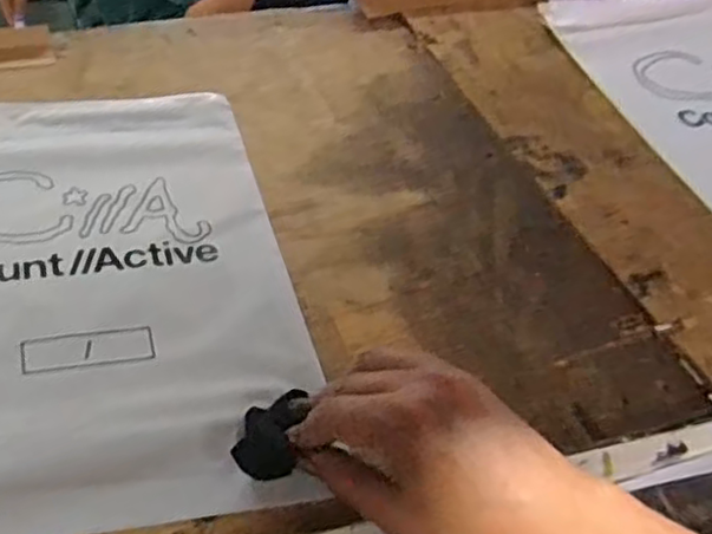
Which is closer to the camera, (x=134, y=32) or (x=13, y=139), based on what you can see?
(x=13, y=139)

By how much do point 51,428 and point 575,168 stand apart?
1.421 feet

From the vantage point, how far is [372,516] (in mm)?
364

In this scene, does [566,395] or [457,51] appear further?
[457,51]

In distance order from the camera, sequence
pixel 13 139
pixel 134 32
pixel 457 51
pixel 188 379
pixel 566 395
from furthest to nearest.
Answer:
pixel 457 51, pixel 134 32, pixel 13 139, pixel 566 395, pixel 188 379

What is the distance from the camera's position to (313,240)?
20.30 inches

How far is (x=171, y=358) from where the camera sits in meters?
0.435

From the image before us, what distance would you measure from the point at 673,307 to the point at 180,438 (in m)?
0.333

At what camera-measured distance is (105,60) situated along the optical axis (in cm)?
61.0

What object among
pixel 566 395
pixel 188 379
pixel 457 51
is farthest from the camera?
pixel 457 51

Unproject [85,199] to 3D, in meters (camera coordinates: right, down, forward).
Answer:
(-0.186, -0.047, 0.506)

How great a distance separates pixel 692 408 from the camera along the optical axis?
1.624 ft

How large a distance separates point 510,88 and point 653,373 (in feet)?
0.929

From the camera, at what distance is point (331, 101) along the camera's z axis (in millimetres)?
634

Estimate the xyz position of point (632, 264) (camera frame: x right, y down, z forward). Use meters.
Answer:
(0.185, -0.001, 0.565)

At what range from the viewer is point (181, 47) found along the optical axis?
2.115 ft

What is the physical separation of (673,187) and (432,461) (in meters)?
0.379

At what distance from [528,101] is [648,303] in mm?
213

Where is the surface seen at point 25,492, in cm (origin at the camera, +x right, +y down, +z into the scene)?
(-16.5, 11.3, 35.6)

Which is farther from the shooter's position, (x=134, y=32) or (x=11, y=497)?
(x=134, y=32)

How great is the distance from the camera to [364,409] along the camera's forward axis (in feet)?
1.147

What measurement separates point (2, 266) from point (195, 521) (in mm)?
206

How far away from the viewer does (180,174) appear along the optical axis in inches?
21.35
